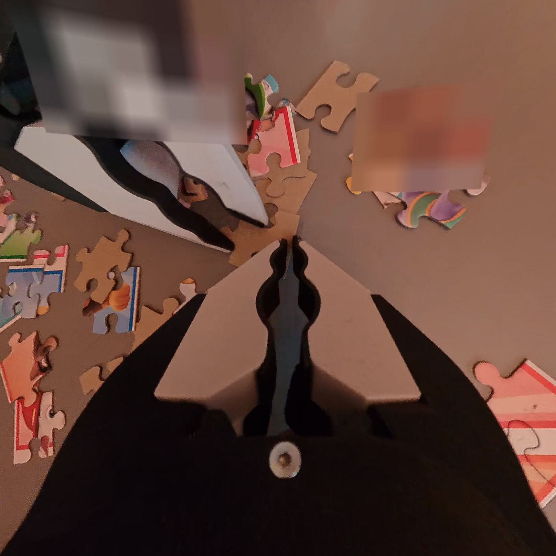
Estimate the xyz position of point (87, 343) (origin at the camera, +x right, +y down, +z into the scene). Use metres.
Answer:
(-0.128, 0.044, 0.195)

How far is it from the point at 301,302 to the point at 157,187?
9.5 cm

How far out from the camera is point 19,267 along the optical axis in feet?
0.73

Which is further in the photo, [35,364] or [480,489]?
[35,364]

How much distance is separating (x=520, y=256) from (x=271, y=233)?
0.413ft

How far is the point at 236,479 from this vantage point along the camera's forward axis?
0.05 m

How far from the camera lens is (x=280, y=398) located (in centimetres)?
15.0

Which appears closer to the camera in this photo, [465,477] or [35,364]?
[465,477]

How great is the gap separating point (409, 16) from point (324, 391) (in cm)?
21.7

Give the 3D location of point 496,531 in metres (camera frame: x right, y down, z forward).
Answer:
(0.033, 0.038, 0.042)

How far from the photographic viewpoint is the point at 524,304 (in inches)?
4.83

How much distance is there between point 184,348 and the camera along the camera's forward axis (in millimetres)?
77

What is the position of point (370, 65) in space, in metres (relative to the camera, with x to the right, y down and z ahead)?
(0.057, -0.129, 0.162)

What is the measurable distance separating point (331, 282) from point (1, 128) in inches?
5.67

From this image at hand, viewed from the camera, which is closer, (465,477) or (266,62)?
(465,477)

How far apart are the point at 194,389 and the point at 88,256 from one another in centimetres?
18.5

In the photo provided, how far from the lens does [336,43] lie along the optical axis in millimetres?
171

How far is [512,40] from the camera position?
13.9cm

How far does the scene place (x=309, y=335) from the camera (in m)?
0.08

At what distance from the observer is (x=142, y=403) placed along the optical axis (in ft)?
0.21

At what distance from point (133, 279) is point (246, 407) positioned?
150mm
